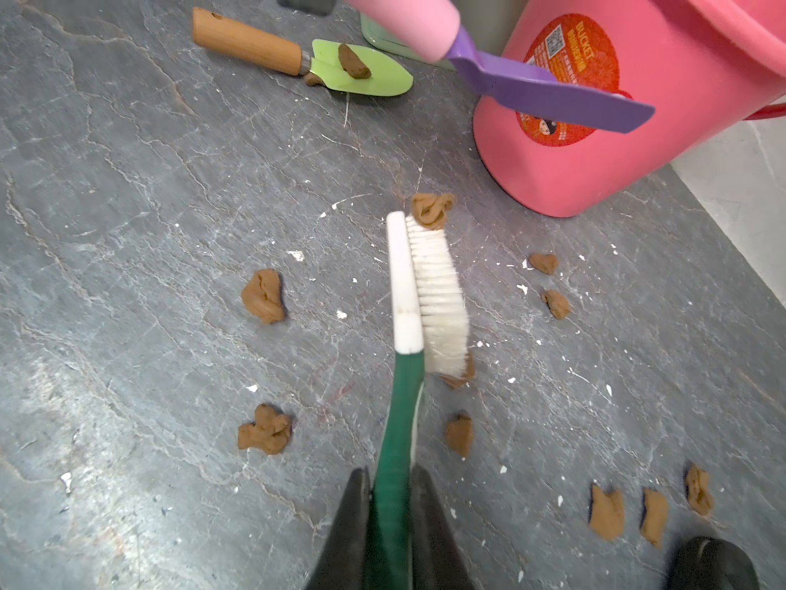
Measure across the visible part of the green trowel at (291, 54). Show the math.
Actual span ≈ 18.8 cm
Edges: (193, 31), (412, 83)
Span in pixels = √((412 - 193)² + (83 - 31)²) = 225 px
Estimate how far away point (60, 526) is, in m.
0.157
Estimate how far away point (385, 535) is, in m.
0.070
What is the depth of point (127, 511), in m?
0.166
